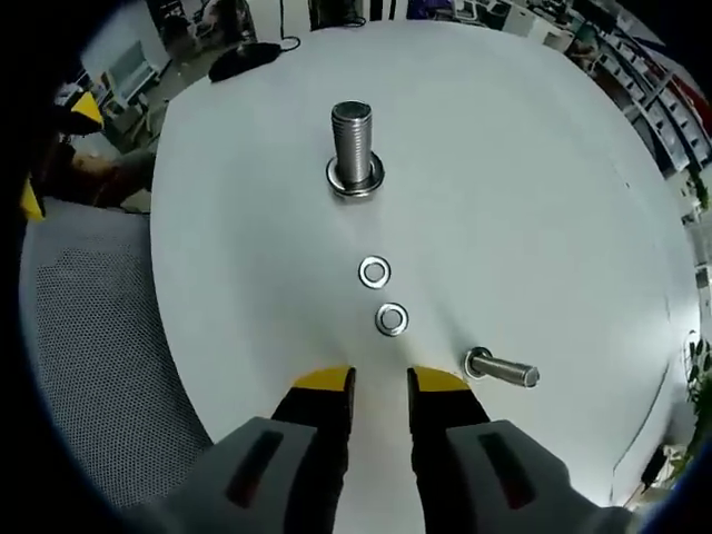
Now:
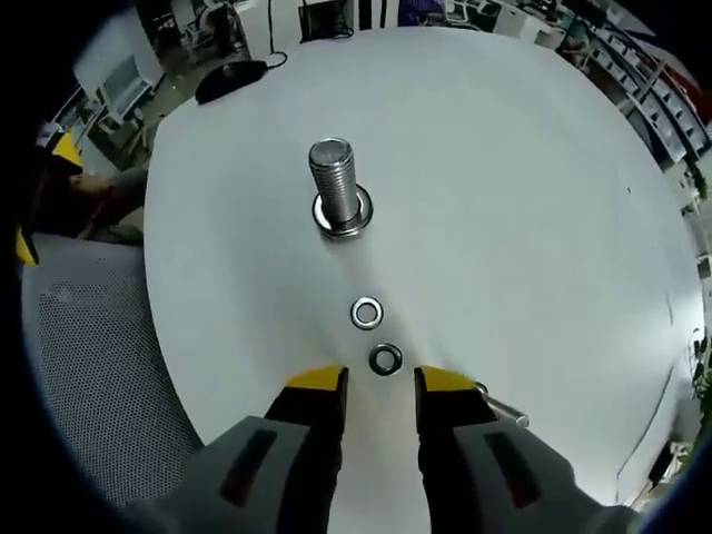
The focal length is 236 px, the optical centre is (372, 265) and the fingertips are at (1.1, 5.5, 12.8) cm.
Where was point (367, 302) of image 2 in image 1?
[375, 261]
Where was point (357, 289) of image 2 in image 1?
[366, 249]
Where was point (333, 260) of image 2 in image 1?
[343, 220]
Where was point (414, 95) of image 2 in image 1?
[422, 81]
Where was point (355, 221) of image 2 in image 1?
[367, 183]
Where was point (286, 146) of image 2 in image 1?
[298, 126]
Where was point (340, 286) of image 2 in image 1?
[350, 245]
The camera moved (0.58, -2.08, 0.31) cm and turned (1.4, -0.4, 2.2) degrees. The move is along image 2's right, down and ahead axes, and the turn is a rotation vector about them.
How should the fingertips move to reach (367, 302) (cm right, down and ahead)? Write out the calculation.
In image 1: (375, 261)
Lens distortion: small
Without the rotation = (375, 261) rotated by (-1.4, 0.4, -2.2) degrees = (377, 267)
Disparity in y = 267 - 302 = -35 px
Pixels from centre = 267 - 265 = 2 px
Depth = (focal length × move down - pixels from centre × move ahead) / disparity = (236 × (-2.08) - 2 × 0.31) / (-35) = (-490.88 - 0.62) / (-35) = -491.5 / (-35) = 14.0 cm
Right of the camera = (x - centre x) × depth / focal length = (367 - 372) × 14.0 / 236 = -0.3 cm
Down from the camera = (y - centre y) × depth / focal length = (302 - 265) × 14.0 / 236 = 2.2 cm
From the fingertips = (right, down, depth) - fingertips = (-0.3, 2.2, 14.0) - (1.1, 5.5, 12.8) = (-1.4, -3.3, 1.2) cm
Between the fingers? no
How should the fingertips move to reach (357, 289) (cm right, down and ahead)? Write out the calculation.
In image 1: (366, 249)
Lens distortion: small
Without the rotation = (366, 249) rotated by (-1.4, 0.4, -2.2) degrees = (367, 255)
Disparity in y = 255 - 289 = -34 px
Pixels from centre = 255 - 265 = -10 px
Depth = (focal length × move down - pixels from centre × move ahead) / disparity = (236 × (-2.08) - (-10) × 0.31) / (-34) = (-490.88 - (-3.1)) / (-34) = -487.78 / (-34) = 14.3 cm
Right of the camera = (x - centre x) × depth / focal length = (357 - 372) × 14.3 / 236 = -0.9 cm
Down from the camera = (y - centre y) × depth / focal length = (289 - 265) × 14.3 / 236 = 1.5 cm
From the fingertips = (right, down, depth) - fingertips = (-0.9, 1.5, 14.3) - (1.1, 5.5, 12.8) = (-2.0, -4.0, 1.5) cm
Between the fingers? no
